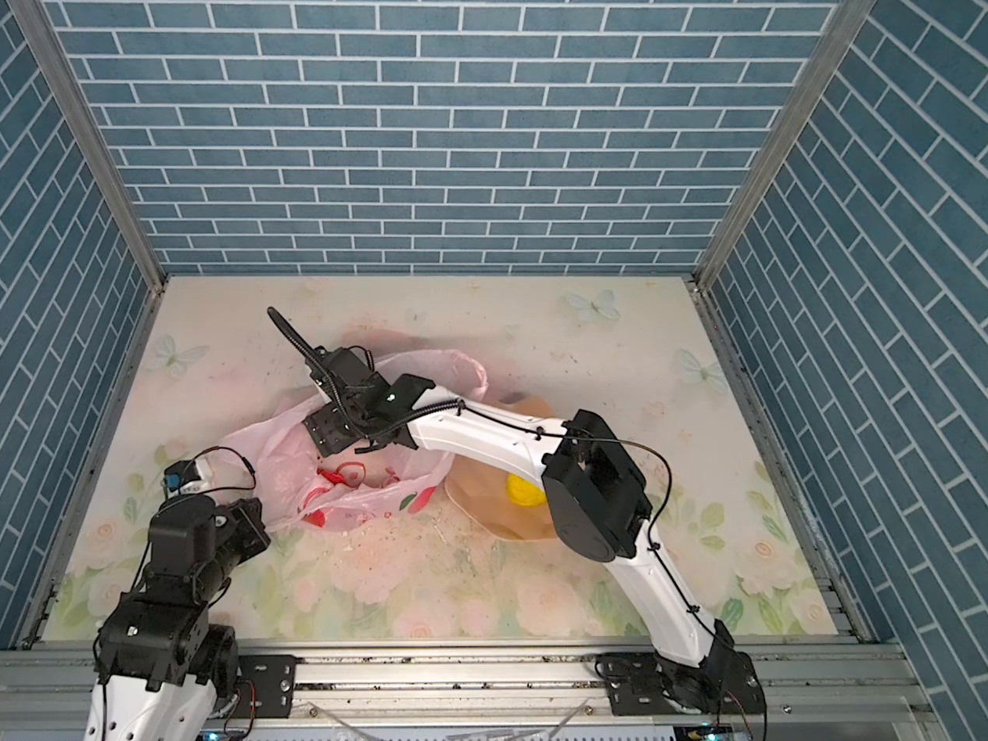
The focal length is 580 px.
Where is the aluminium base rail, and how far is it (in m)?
(32, 687), 0.763 m
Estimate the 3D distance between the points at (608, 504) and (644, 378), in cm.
56.9
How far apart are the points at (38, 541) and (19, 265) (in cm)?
41.9
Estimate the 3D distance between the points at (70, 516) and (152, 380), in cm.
25.9
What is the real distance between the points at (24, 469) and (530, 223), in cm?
96.8
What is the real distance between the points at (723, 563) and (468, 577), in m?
0.39
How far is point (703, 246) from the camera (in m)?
1.22
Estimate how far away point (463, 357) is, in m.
0.78
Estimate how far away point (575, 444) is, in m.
0.60
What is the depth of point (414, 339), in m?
1.15
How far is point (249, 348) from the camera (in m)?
1.12
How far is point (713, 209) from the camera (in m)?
1.14
